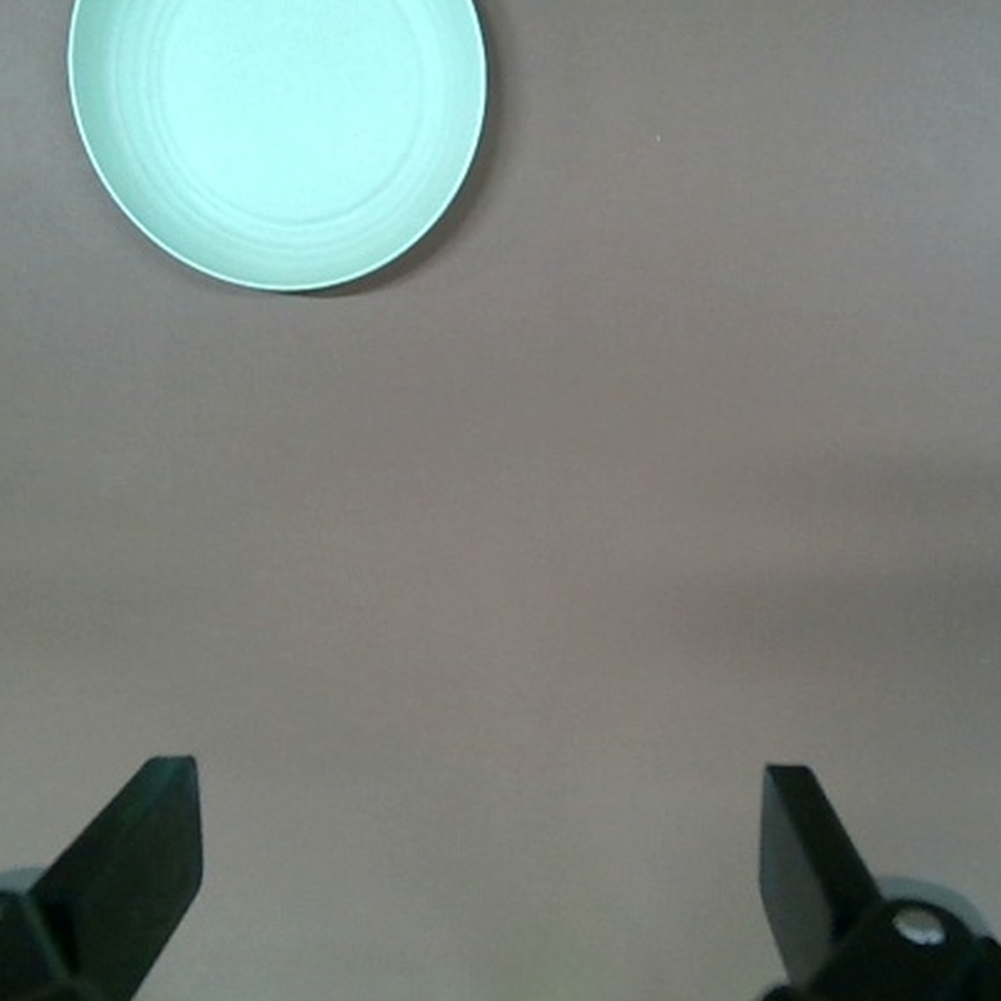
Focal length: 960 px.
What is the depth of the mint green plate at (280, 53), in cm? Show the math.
True size ≈ 22.6 cm
Edge pixels: (70, 71), (485, 71)
Size in the image = 485 − 70 = 415 px
Depth = focal length × true size / size in the image = 960 × 22.6 / 415 = 52.3 cm
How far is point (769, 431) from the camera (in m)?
0.567
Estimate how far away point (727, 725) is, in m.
0.602
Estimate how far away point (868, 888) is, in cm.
11.5
